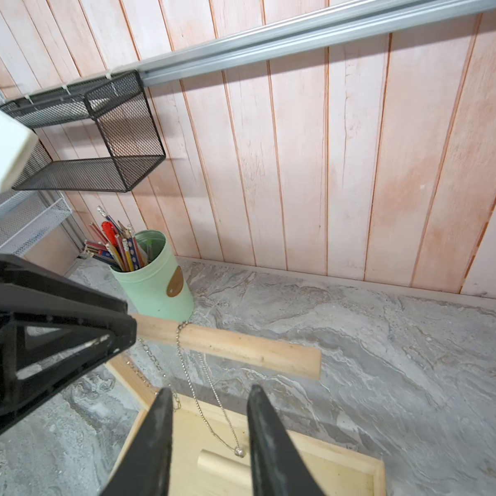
Fingertips to the mint-green pen cup at (153,278), what's the distance? Tell me briefly. Answer: 0.369 m.
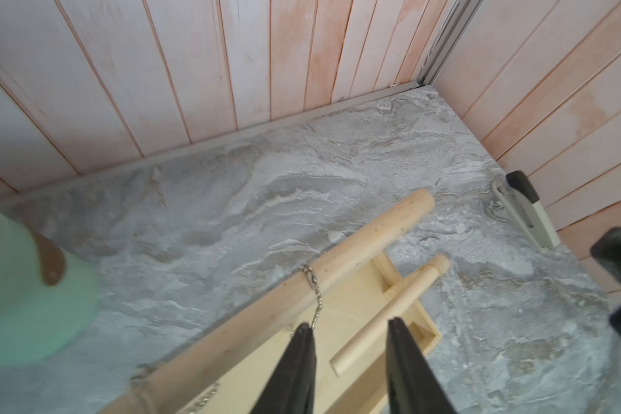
Fingertips to the jewelry display stand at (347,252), what's the distance? Tell me briefly. Answer: 0.062 m.
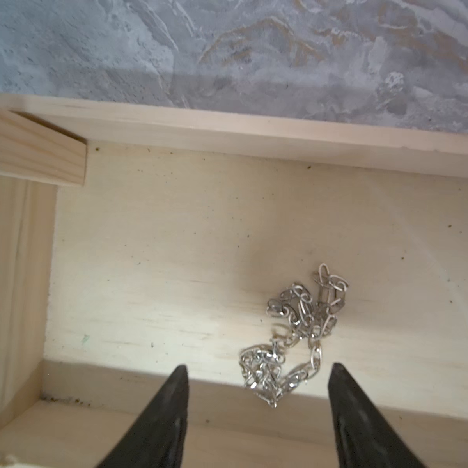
Fingertips to the jewelry display stand at (268,129), what's the distance? Tell me briefly. Answer: 0.089 m.
